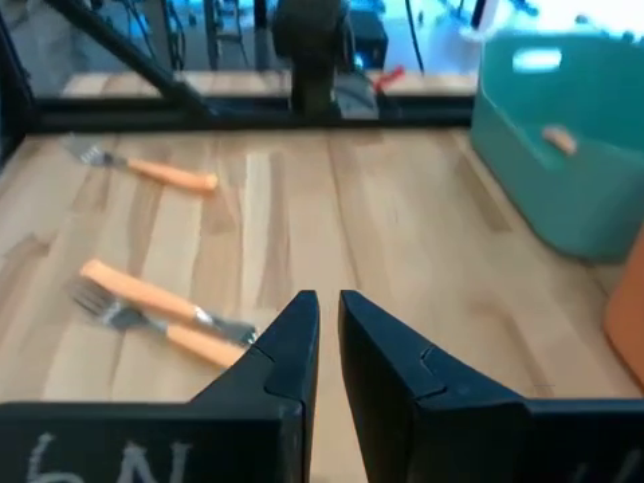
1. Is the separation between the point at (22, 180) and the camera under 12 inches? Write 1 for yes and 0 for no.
0
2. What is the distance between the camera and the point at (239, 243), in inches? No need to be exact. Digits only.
16
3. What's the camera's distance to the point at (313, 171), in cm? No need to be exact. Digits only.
50
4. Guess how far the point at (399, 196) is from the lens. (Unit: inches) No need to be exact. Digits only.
18
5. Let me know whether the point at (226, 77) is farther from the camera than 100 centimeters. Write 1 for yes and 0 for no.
0
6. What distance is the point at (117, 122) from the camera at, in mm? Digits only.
533
